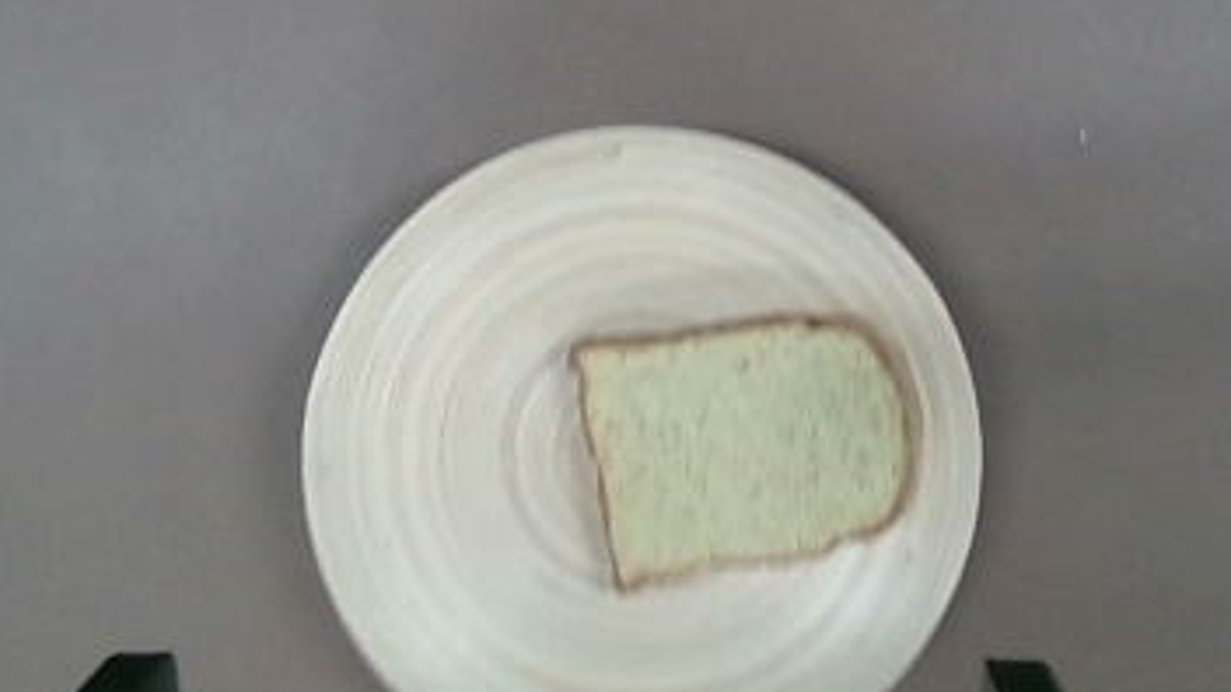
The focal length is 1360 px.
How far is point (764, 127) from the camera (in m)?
0.642
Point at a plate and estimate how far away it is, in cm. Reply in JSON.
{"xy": [449, 459], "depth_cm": 61.9}
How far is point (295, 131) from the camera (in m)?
0.631
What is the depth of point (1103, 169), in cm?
64.4
